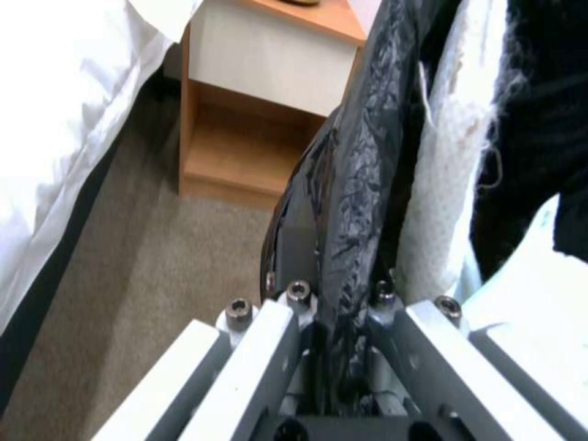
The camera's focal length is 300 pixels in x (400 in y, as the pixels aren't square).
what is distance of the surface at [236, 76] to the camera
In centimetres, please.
Estimated at 66.9 cm.

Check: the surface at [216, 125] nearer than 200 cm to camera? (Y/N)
Y

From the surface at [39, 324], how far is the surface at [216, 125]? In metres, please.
About 0.648 m, straight-line.

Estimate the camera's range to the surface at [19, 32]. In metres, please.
0.219 m.

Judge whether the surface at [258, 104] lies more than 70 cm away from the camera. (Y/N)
Y

